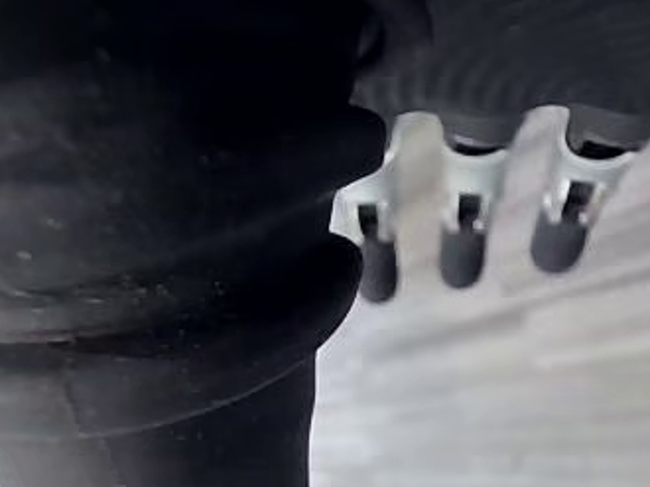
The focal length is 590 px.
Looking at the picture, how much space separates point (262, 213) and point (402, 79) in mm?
46

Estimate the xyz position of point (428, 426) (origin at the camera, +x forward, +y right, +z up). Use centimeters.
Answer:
(89.0, 16.0, -28.5)

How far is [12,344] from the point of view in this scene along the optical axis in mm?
65

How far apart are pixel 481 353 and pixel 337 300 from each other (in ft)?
2.40

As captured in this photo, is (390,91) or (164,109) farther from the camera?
(390,91)

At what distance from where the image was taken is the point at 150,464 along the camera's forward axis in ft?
0.23

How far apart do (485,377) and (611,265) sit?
0.834ft

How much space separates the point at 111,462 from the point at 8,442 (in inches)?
0.43

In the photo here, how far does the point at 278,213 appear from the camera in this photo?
2.60 inches

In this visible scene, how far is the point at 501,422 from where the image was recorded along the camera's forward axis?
29.16 inches

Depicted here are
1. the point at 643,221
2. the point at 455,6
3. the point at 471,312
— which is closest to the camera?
the point at 455,6

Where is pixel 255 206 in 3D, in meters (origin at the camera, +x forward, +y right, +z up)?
(0.063, -0.007, 0.004)

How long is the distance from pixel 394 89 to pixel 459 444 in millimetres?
804

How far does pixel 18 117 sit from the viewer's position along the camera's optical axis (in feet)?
0.18

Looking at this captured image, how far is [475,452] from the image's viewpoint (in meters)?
0.79

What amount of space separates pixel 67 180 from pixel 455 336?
2.595ft

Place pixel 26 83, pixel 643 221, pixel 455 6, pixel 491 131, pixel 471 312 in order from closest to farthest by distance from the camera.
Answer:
pixel 26 83 → pixel 455 6 → pixel 491 131 → pixel 643 221 → pixel 471 312

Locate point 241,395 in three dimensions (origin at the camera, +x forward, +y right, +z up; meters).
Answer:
(0.069, -0.010, -0.018)

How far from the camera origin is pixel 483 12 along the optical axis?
8.4cm

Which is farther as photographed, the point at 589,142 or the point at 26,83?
the point at 589,142

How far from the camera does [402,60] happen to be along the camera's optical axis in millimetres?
85

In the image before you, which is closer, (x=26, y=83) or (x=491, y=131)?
(x=26, y=83)

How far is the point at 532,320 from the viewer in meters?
0.68
